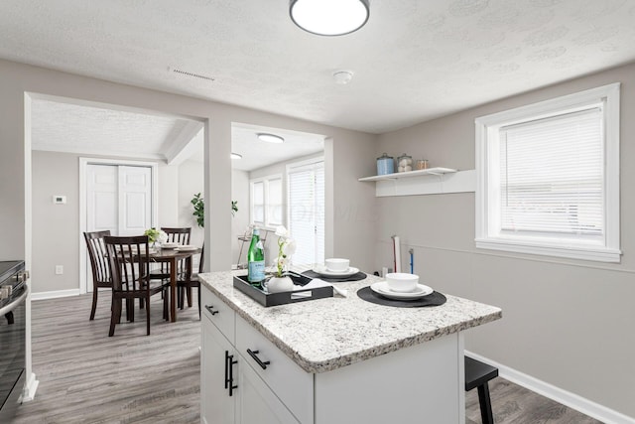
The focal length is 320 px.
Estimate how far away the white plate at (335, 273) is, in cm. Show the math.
Edges: (312, 269), (359, 271)
True span ≈ 26.0 cm
Span in pixels = √((359 - 312)² + (271 - 269)²) = 47 px
Distance = focal length · true span / span in pixels = 320 · 26.0 / 47 = 177.0 cm
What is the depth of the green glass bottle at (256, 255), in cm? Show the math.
Edges: (256, 227), (256, 283)
True span ≈ 25.9 cm
Span in pixels = 283 - 227 = 56 px
Distance = focal length · true span / span in pixels = 320 · 25.9 / 56 = 148.0 cm
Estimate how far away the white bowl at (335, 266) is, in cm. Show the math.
Edges: (324, 264), (349, 264)
True span ≈ 14.2 cm
Span in pixels = 349 - 324 = 25 px
Distance = focal length · true span / span in pixels = 320 · 14.2 / 25 = 181.8 cm
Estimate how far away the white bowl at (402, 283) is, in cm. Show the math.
Edges: (386, 281), (418, 283)
True span ≈ 13.7 cm
Span in pixels = √((418 - 386)² + (283 - 281)²) = 32 px
Distance = focal length · true span / span in pixels = 320 · 13.7 / 32 = 137.0 cm
